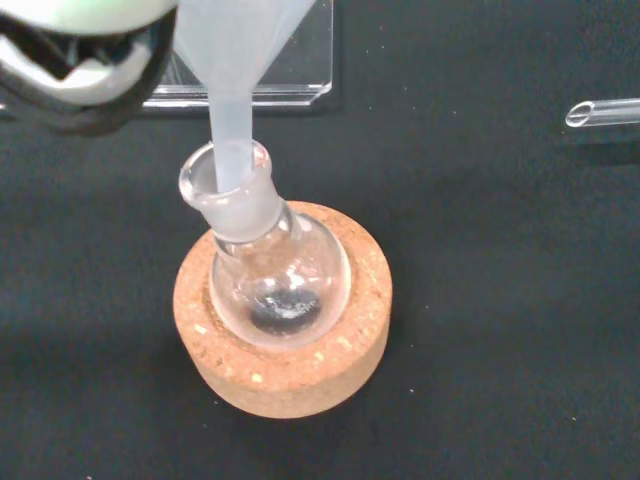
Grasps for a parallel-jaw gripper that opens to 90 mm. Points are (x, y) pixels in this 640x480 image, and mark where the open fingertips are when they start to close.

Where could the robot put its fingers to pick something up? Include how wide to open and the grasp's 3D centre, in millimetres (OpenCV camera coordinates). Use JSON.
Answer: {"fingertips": [[136, 289], [358, 139]], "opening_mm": 90, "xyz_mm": [-22, -11, 198]}

